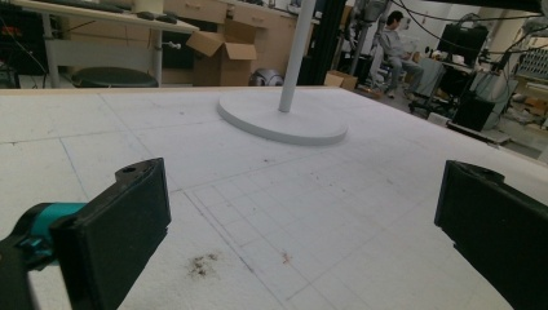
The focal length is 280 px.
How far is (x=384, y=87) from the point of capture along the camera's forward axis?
360.6 cm

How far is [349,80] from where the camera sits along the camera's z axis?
267.8cm

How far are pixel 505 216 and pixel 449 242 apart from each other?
0.698 ft

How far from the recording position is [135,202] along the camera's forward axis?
72mm

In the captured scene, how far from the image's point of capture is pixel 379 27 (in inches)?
135.95

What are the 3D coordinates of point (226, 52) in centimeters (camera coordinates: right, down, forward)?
(-37.3, -80.9, 220.4)

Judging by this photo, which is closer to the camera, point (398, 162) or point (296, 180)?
point (296, 180)

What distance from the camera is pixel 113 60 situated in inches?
70.44

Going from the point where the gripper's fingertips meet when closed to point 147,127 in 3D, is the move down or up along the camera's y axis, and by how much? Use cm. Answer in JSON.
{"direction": "up", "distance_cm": 4.1}

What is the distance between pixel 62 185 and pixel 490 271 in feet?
0.853

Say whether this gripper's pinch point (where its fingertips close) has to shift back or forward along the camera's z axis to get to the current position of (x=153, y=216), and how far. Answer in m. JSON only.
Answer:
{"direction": "back", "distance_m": 0.033}

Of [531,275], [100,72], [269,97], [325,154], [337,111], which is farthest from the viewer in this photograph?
[100,72]

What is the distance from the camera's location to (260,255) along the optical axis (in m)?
0.192

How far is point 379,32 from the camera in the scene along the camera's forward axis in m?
3.472

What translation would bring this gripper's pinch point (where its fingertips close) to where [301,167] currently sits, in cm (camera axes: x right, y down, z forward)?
(2.2, 0.6, 20.7)

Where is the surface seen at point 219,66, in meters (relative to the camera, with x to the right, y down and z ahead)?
(-0.451, -0.724, 2.290)

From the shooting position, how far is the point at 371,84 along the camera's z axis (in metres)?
3.649

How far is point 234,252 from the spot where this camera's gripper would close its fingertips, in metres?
0.102

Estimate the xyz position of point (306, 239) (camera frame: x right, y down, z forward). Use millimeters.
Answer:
(25, 65, 215)

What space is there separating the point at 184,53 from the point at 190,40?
25.9 centimetres

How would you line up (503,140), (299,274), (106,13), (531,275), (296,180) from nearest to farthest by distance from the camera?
1. (531,275)
2. (299,274)
3. (296,180)
4. (106,13)
5. (503,140)

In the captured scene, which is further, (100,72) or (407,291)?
(100,72)

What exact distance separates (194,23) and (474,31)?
9.395 feet

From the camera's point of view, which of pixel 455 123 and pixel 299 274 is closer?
pixel 299 274

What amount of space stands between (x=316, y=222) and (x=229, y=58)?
2.180 metres

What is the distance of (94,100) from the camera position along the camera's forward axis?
375 millimetres

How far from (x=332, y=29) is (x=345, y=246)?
1.740 metres
